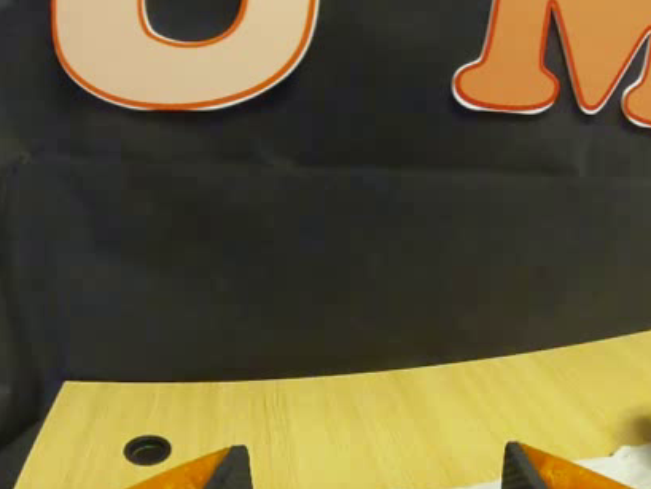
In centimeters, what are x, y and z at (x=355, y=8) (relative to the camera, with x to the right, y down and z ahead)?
(2.5, -26.6, 45.7)

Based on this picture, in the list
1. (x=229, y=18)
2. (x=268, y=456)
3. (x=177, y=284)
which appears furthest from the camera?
(x=177, y=284)

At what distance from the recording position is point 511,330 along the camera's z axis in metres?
0.681

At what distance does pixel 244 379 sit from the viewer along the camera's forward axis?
682 mm

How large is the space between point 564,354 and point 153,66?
2.386 ft

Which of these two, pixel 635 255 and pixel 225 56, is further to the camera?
pixel 635 255

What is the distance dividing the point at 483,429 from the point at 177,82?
0.573 metres

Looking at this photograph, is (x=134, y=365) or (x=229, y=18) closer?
(x=229, y=18)

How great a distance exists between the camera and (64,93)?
496 millimetres

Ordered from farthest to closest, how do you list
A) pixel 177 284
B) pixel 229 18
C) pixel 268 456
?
1. pixel 177 284
2. pixel 268 456
3. pixel 229 18

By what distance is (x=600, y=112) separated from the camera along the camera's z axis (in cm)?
52.0

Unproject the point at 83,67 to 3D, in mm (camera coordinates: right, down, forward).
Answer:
(-266, -214, 478)

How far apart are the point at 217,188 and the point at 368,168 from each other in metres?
0.168

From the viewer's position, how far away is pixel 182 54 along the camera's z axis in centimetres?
47.6

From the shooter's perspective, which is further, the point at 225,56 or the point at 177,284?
the point at 177,284

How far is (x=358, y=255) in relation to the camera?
1.960ft

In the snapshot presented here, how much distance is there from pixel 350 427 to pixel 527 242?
0.343 metres

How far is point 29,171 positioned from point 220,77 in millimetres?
269

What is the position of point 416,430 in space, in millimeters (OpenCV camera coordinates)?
(106, 259, 576)

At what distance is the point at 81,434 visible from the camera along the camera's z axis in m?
0.550

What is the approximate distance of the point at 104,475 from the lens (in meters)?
0.482

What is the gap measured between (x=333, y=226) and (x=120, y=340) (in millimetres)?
337

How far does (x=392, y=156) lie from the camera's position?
21.11 inches
